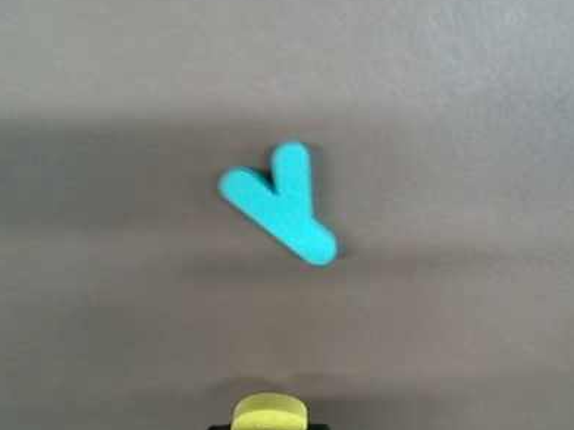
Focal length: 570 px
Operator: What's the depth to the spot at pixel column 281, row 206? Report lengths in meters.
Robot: 0.148m
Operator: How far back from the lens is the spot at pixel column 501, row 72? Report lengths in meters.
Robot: 0.145m
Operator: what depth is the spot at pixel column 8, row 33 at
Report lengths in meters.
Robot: 0.146m
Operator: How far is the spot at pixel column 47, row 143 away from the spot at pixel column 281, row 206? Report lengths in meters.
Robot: 0.063m
